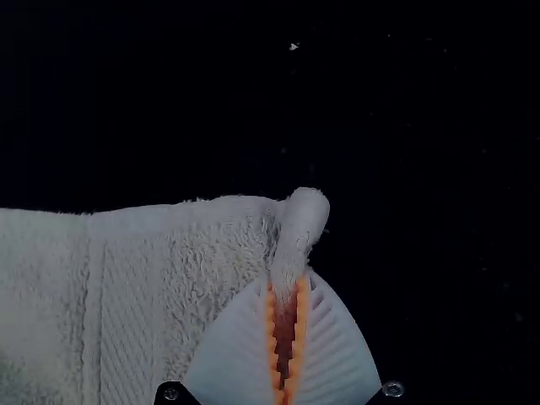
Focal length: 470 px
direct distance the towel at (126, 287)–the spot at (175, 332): 0.020 m
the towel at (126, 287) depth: 0.129 m
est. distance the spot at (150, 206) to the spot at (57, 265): 0.039 m
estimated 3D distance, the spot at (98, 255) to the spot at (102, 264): 0.003 m
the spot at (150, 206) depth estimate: 0.135 m
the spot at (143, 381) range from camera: 0.120 m
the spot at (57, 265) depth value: 0.136 m
